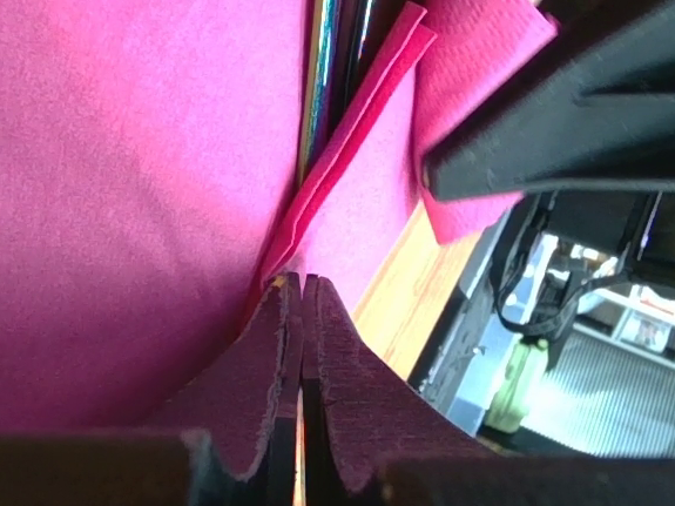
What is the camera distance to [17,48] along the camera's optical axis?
6.6cm

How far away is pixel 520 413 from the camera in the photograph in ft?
14.20

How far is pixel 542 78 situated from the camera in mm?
149

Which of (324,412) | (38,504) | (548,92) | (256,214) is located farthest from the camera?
(548,92)

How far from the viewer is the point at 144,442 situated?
34mm

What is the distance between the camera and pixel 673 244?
19.21 inches

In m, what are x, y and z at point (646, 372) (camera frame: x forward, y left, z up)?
(4.436, -1.740, -0.670)

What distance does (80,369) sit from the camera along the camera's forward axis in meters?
0.10

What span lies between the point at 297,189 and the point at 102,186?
2.19 inches

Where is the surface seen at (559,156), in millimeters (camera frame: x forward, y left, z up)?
(166, -48, 21)

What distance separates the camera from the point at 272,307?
12.2 centimetres

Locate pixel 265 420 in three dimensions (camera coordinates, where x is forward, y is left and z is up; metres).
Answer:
(0.080, 0.008, -0.017)

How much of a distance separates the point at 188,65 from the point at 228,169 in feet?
0.07

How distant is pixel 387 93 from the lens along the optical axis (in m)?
0.14

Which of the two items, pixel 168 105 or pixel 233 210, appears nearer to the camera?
pixel 168 105

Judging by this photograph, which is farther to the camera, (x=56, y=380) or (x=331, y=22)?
(x=331, y=22)

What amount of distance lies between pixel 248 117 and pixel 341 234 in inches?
2.02

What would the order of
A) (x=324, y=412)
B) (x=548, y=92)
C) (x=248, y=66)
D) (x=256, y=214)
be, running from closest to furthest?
(x=324, y=412)
(x=248, y=66)
(x=256, y=214)
(x=548, y=92)

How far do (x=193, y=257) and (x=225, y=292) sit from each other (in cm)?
1.7

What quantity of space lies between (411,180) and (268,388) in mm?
103

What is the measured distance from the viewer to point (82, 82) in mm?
76

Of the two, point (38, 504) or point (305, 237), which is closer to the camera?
point (38, 504)

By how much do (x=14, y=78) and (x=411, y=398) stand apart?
54mm
